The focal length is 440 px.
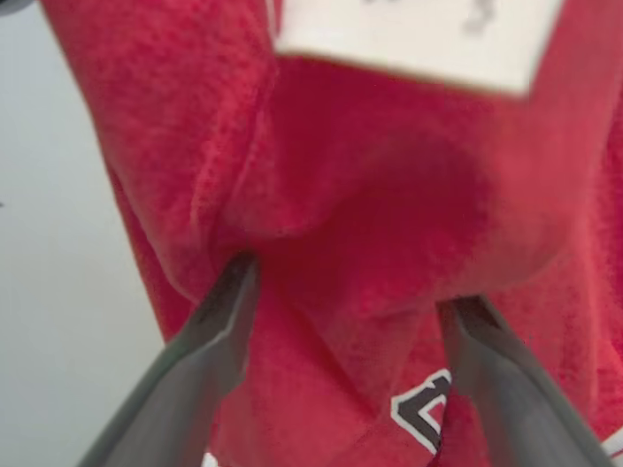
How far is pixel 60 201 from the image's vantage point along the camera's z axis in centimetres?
45.3

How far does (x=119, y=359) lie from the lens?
53.7 cm

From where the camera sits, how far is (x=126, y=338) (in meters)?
0.538

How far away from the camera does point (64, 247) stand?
464mm

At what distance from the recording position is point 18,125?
42.4cm

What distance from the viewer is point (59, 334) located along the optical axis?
1.570ft

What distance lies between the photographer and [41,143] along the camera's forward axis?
1.428ft
